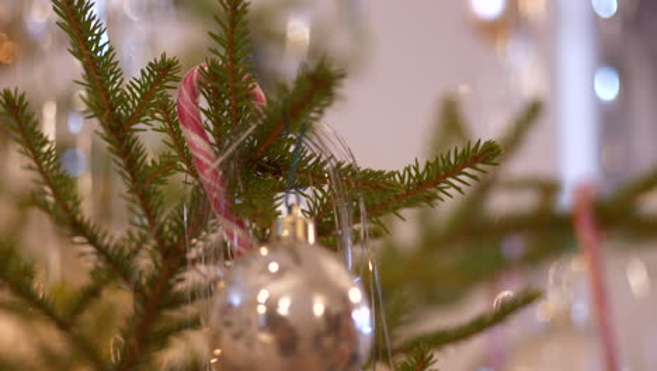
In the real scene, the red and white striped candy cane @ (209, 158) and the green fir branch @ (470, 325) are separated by 16.6 cm, point to point.
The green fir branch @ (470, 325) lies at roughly 53.4 cm from the camera.
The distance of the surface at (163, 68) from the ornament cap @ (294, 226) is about 9.0 cm.
